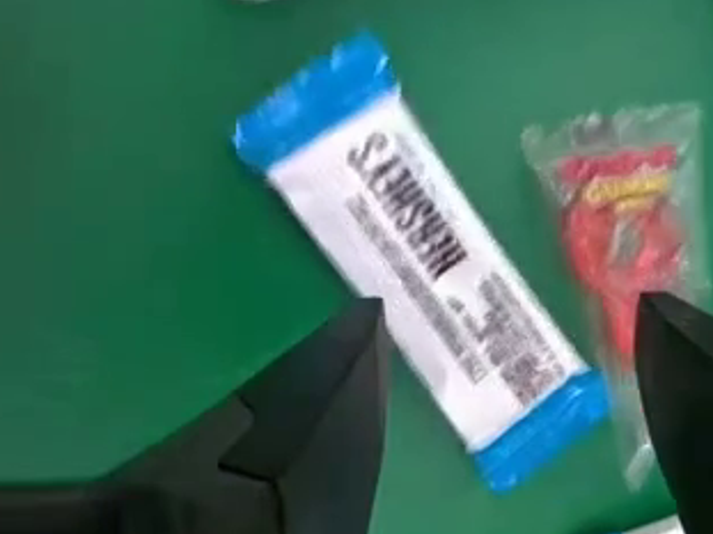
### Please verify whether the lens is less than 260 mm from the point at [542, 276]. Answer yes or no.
yes

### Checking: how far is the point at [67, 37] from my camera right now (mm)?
148 mm from the camera.

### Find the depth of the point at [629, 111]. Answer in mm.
The depth is 159 mm.

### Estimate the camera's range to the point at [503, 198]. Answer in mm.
159 mm, roughly.

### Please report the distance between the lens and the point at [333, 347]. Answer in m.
Roughly 0.088 m from the viewpoint.

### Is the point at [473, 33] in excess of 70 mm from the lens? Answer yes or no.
yes

